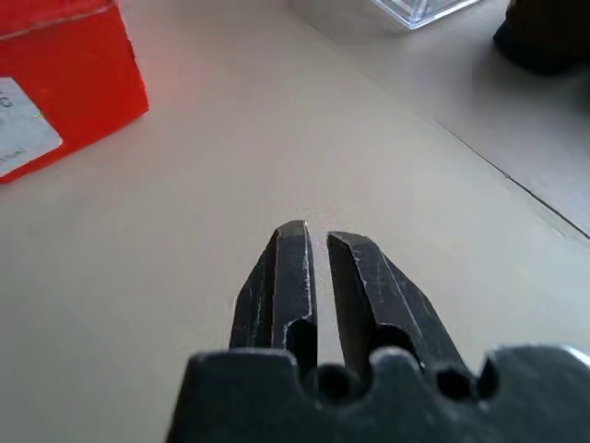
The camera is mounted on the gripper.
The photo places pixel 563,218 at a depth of 0.20 metres.
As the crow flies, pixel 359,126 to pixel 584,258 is 0.14 metres.
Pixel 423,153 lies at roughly 0.22 metres from the camera.
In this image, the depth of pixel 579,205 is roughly 0.21 metres.
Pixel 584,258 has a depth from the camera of 0.19 metres.
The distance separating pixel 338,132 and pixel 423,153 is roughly 0.05 metres.
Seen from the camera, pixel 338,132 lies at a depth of 0.22 metres.
